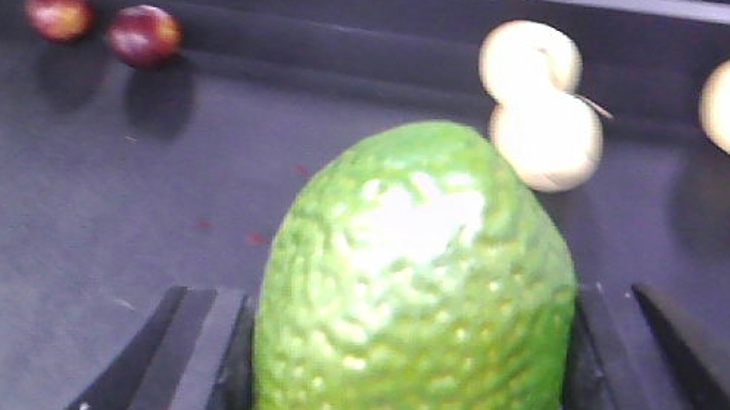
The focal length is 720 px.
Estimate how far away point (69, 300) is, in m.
0.548
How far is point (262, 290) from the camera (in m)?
0.118
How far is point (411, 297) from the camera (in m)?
0.099
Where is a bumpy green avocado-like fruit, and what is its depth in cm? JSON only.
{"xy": [412, 322], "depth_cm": 9.9}
